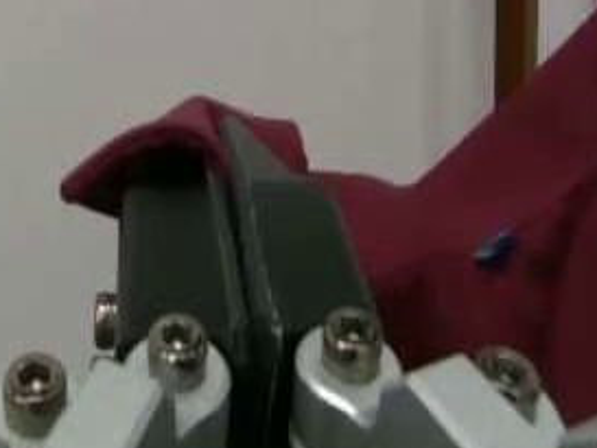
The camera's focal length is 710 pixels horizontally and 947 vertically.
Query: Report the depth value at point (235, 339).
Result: 10.1 centimetres
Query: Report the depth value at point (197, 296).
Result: 10.6 centimetres
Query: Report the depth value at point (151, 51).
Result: 71.7 centimetres
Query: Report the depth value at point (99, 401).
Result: 8.0 centimetres
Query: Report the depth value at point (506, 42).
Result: 91.5 centimetres
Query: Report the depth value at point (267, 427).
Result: 10.5 centimetres
